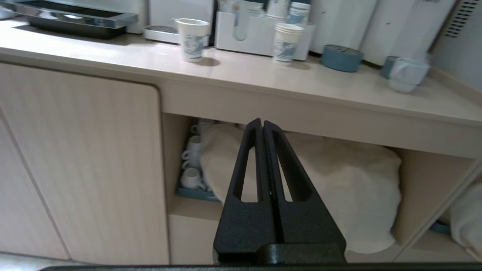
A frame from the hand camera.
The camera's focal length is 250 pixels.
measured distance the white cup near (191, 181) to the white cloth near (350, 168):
0.534 metres.
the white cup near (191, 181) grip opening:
0.071 metres.
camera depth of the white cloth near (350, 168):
0.802 metres.
